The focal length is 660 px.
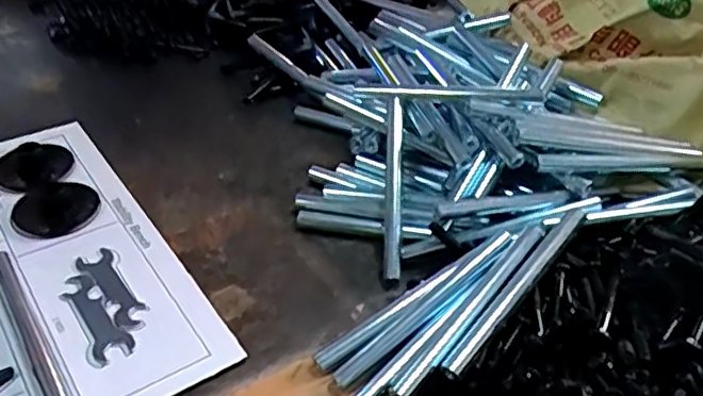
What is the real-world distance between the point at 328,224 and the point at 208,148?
17.5 cm

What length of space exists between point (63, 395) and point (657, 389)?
1.240 feet

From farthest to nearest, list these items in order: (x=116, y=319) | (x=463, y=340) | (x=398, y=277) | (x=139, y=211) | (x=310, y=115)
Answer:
(x=310, y=115), (x=139, y=211), (x=398, y=277), (x=116, y=319), (x=463, y=340)

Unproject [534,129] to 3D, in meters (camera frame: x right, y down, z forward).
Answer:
(0.164, -0.062, 0.595)

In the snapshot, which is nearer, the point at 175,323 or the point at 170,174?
the point at 175,323

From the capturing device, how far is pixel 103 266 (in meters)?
0.547

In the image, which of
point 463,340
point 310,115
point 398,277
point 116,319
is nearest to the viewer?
point 463,340

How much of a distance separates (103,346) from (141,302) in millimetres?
46

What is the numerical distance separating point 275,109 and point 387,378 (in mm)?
413

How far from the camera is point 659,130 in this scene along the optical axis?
2.066ft

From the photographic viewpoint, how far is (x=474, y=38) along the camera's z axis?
72.3 cm

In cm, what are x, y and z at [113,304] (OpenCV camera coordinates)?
(-18.3, 8.2, 50.9)

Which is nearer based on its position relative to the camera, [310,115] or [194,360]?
[194,360]

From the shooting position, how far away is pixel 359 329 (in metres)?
0.488

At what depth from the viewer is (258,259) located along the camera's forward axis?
569 mm

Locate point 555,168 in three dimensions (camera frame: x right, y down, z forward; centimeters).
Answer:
(17.9, -2.6, 58.1)

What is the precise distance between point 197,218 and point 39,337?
167mm

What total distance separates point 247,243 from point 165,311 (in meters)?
0.101

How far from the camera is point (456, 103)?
2.071 ft

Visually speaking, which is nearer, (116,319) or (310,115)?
(116,319)

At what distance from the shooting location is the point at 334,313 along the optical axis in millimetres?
523

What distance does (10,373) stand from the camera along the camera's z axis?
17.88 inches

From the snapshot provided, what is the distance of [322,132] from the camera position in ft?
2.508
